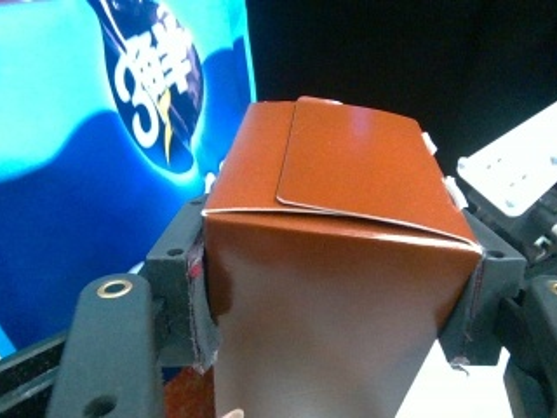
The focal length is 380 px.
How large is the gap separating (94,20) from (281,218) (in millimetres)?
75

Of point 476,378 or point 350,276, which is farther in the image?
point 476,378

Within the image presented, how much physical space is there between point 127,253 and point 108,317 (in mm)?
49

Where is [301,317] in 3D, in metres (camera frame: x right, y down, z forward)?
(0.005, 0.024, 0.082)

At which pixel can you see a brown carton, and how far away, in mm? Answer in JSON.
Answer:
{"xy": [340, 262], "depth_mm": 74}

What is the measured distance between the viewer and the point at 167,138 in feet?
0.43

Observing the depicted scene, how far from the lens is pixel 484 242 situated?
0.255ft

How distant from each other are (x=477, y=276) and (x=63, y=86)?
98 millimetres

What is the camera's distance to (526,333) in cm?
6.7

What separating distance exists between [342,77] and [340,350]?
714 millimetres

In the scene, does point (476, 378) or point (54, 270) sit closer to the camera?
point (54, 270)

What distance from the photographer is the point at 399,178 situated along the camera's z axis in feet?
0.29

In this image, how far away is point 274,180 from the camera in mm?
84

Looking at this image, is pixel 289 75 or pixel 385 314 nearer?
pixel 385 314

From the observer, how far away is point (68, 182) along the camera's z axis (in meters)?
0.09

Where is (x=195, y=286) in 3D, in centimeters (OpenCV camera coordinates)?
(-1.7, 1.6, 7.6)

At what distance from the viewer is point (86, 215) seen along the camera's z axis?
0.09 m

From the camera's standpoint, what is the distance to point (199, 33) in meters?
0.15
